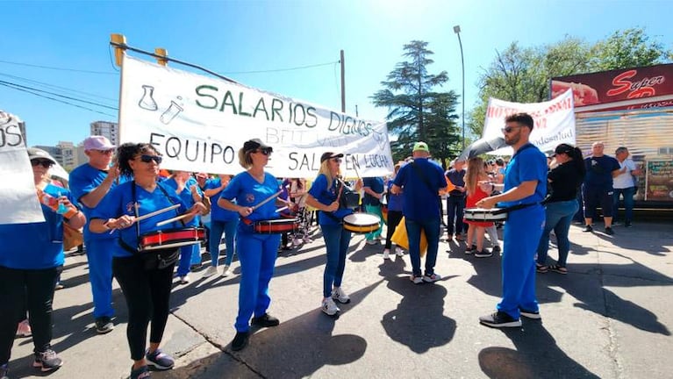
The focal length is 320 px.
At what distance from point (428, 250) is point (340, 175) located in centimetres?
182

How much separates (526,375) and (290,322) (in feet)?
7.30

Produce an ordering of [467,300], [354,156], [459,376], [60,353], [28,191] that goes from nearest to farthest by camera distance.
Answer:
[28,191], [459,376], [60,353], [467,300], [354,156]

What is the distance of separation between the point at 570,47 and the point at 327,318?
120ft

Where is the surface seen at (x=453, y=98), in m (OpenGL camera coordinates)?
(12.18, 9.48, -33.91)

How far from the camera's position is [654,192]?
29.0 ft

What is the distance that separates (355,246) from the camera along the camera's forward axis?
23.6 ft

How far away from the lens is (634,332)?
3.07m

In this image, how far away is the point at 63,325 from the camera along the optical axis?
371cm

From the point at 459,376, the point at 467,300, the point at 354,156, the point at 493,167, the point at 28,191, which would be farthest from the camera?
the point at 493,167

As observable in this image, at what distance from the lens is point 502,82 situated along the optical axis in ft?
105

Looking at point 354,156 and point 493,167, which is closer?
point 354,156

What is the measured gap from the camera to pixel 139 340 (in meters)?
2.47

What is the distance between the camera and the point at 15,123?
7.22 feet

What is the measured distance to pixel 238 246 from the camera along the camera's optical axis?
10.2 feet

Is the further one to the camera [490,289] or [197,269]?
[197,269]

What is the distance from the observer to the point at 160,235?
2367mm

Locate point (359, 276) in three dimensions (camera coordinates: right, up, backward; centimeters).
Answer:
(36, -137, -509)

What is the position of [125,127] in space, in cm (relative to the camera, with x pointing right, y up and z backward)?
(-188, 55, -289)

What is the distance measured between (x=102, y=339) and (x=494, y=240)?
20.0 ft

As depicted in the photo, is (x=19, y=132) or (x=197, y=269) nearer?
(x=19, y=132)

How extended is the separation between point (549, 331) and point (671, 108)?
381 inches

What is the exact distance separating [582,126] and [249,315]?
35.5 feet
